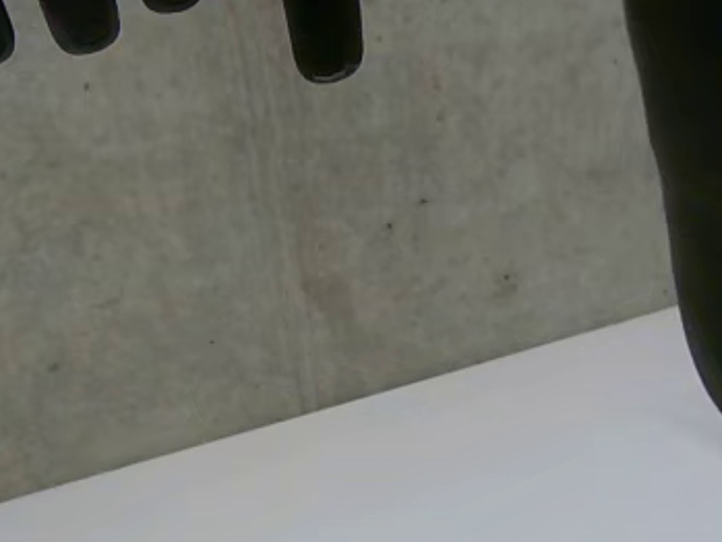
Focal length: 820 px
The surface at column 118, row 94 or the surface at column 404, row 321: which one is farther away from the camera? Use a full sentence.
Between the surface at column 118, row 94 and the surface at column 404, row 321, the more distant from the lens is the surface at column 404, row 321.
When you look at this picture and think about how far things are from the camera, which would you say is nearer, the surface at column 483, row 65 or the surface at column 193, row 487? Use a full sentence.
Weighing the surface at column 483, row 65 against the surface at column 193, row 487 for camera distance, the nearer is the surface at column 193, row 487.
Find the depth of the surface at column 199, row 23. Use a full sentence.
In this image, the depth of the surface at column 199, row 23 is roughly 64.7 cm.
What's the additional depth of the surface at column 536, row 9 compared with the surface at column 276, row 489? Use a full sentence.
Taking the surface at column 276, row 489 as the reference, the surface at column 536, row 9 is farther away by 13.8 cm.
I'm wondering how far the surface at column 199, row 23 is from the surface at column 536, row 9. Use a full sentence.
Measured point to point, the surface at column 536, row 9 and the surface at column 199, row 23 are 31.5 cm apart.
